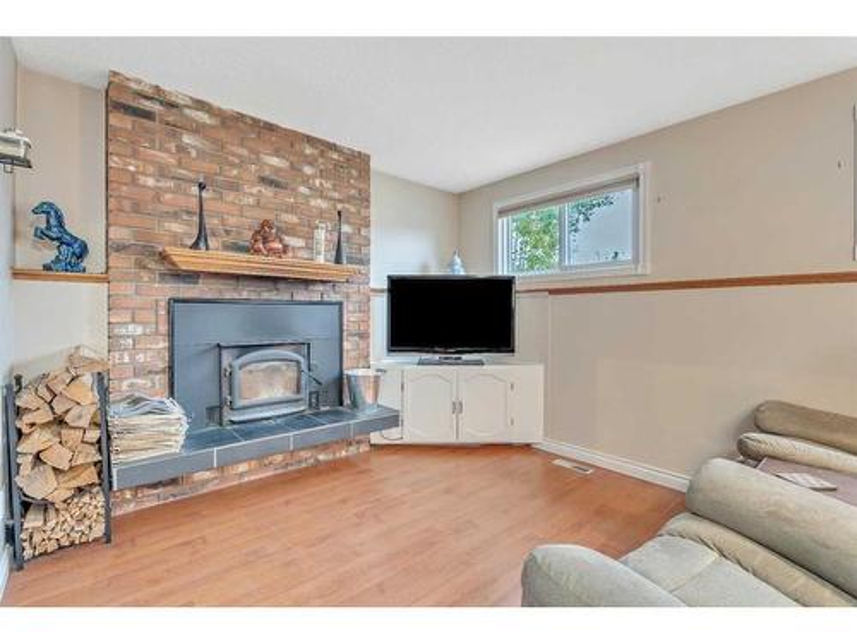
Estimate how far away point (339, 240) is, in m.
3.038
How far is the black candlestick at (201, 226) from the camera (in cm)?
242.4
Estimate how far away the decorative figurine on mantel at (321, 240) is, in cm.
294.3
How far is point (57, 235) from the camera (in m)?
2.121
